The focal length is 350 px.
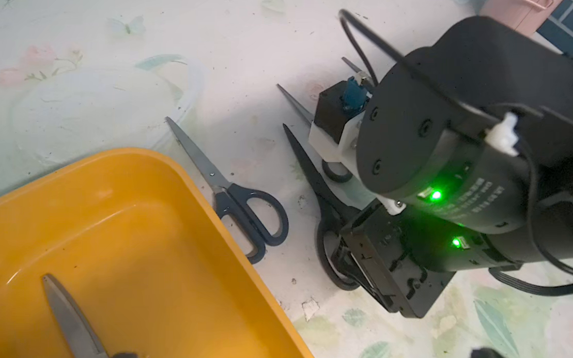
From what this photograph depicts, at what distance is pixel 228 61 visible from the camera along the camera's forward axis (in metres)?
0.41

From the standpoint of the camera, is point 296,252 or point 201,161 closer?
point 296,252

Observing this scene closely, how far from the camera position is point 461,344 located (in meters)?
0.30

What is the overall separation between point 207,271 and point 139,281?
0.05 metres

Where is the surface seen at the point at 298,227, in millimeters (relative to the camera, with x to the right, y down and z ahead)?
(12, 42, 327)

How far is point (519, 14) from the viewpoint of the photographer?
19.80 inches

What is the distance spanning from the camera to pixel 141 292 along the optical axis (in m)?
0.28

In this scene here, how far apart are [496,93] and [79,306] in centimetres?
29.4

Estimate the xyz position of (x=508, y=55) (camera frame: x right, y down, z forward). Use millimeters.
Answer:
(76, -40, 113)

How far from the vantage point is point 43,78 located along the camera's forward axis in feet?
1.17

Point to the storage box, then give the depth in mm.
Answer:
[54, 181], 249 mm

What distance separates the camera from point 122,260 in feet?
0.94

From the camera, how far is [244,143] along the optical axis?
14.11 inches

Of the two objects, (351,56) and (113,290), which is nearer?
(113,290)

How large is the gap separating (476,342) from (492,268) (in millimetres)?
149

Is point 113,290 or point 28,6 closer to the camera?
point 113,290

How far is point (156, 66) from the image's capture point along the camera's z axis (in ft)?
1.26

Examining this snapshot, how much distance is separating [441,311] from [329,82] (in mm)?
259
